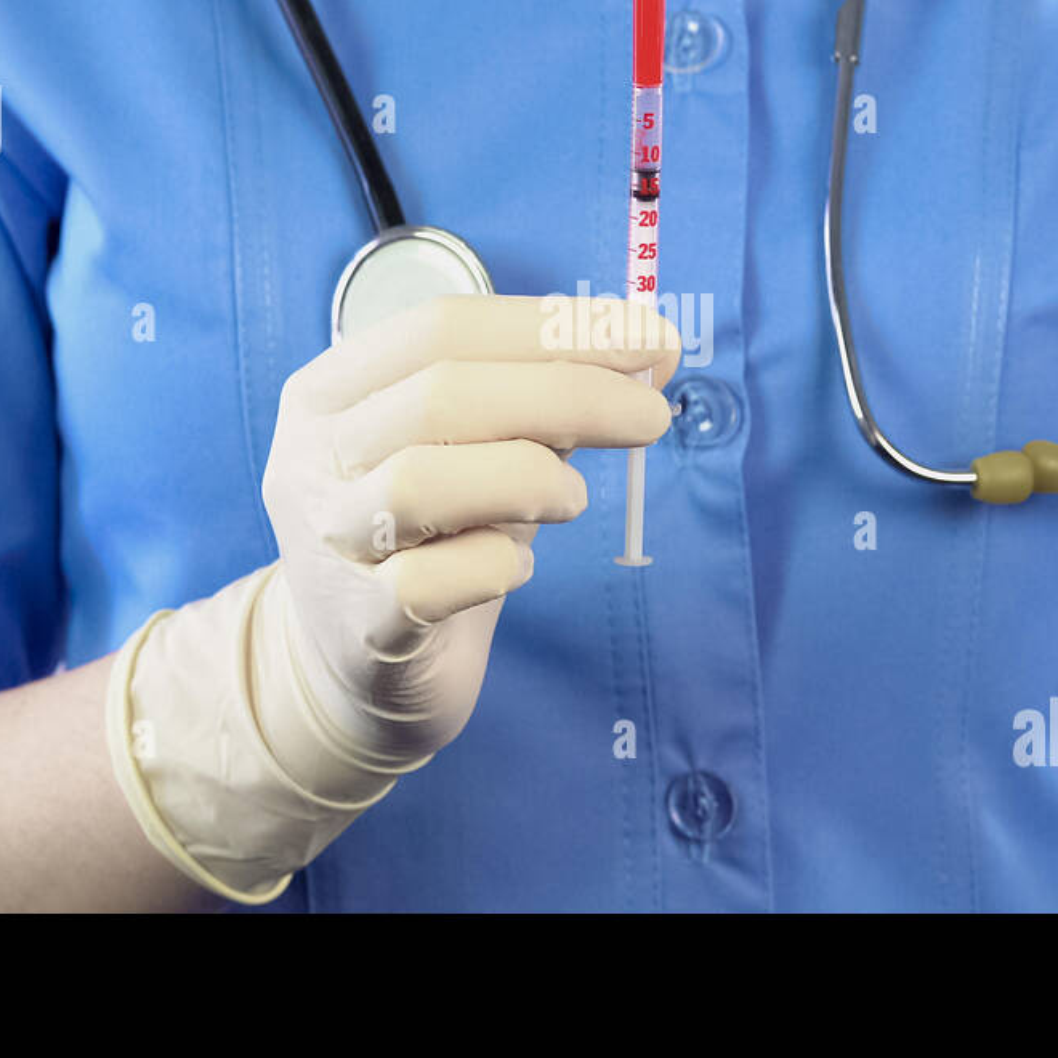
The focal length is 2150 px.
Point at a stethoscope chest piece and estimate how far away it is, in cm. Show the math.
Position in the image: (404, 276)
Edges: (332, 303), (473, 250)
Size in the image = √((473 − 332)² + (303 − 250)²) = 151 px
Physical size ≈ 3.8 cm
Depth = focal length × physical size ÷ size in the image = 2150 × 3.8 ÷ 151 = 54.1 cm
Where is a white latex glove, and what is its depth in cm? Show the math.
Position in the image: (374, 576)
Edges: (165, 855), (577, 300)
Size in the image = √((577 − 165)² + (855 − 300)²) = 691 px
Physical size ≈ 16.1 cm
Depth = focal length × physical size ÷ size in the image = 2150 × 16.1 ÷ 691 = 50.1 cm
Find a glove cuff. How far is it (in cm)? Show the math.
Position in the image: (223, 749)
Edges: (165, 611), (281, 890)
Size in the image = √((281 − 165)² + (890 − 611)²) = 302 px
Physical size ≈ 7.5 cm
Depth = focal length × physical size ÷ size in the image = 2150 × 7.5 ÷ 302 = 53.4 cm
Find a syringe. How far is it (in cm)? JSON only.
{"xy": [645, 194], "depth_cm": 49.5}
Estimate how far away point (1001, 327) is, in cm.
55.9
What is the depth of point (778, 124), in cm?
56.6
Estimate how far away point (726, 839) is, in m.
0.55
